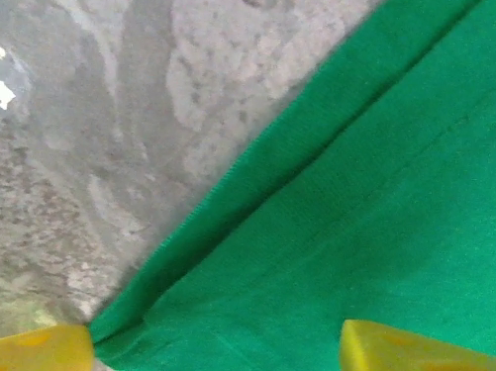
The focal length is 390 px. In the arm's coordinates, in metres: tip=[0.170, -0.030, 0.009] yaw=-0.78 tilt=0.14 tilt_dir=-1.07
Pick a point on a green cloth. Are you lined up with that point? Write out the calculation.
Green cloth: pixel (370, 207)
Where the gripper would land: (212, 341)
Gap right in the image ≈ 0.032 m
Gap up in the image ≈ 0.036 m
Image right, in the arm's axes = (cos(yaw), sin(yaw)) = (cos(-0.78), sin(-0.78)) = (0.711, -0.703)
Image up, in the arm's axes = (-sin(yaw), cos(yaw)) = (0.703, 0.711)
Move = gap right × image right + gap up × image up = 0.032 × (0.711, -0.703) + 0.036 × (0.703, 0.711) = (0.048, 0.003) m
Goal = tip + move = (0.170, -0.030) + (0.048, 0.003) = (0.218, -0.027) m
Distance to move = √(0.048² + 0.003²) = 0.048 m
Lined up (within 0.02 m)? 0.048 ≥ 0.02, so no
